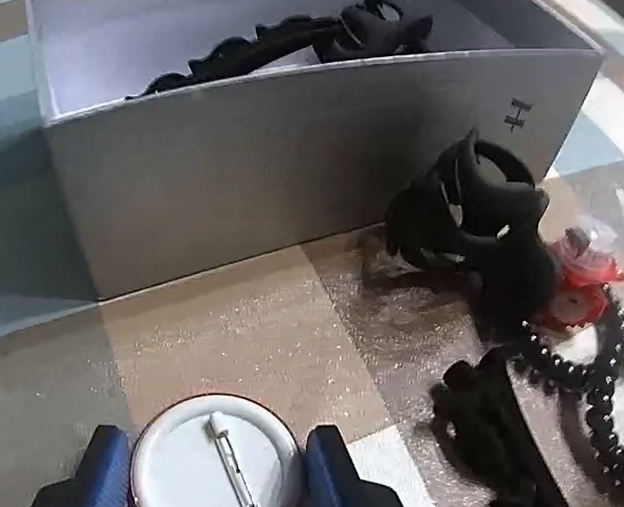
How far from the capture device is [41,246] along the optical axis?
0.15 m

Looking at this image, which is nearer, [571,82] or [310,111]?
[310,111]

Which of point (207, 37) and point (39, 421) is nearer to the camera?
point (39, 421)

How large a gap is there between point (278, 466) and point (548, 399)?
85 millimetres

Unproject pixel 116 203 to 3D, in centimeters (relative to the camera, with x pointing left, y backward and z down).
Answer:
(4.6, -11.8, -1.2)

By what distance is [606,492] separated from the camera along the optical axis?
0.418ft

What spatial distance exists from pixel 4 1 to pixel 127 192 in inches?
10.13

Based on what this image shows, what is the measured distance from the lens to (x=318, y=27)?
0.20m

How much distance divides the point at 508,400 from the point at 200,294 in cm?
9.2

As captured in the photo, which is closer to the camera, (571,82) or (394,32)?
(571,82)

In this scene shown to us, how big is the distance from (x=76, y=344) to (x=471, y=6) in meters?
0.21

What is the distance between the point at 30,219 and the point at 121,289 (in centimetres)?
4.9

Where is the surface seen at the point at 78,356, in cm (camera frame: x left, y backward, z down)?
(6.3, -13.0, 2.8)

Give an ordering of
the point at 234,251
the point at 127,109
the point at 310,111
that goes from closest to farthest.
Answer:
the point at 127,109
the point at 310,111
the point at 234,251

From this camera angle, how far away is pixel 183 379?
0.13 metres

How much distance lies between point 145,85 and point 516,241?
0.15 m

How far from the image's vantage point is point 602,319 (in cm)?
16.3

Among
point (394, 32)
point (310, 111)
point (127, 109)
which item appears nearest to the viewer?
point (127, 109)

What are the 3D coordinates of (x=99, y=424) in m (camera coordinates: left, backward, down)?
(0.053, -0.120, 0.043)

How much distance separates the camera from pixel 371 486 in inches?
3.65

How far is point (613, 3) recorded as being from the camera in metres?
0.44

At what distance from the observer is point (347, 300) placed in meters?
0.15

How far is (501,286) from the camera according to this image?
5.85 inches
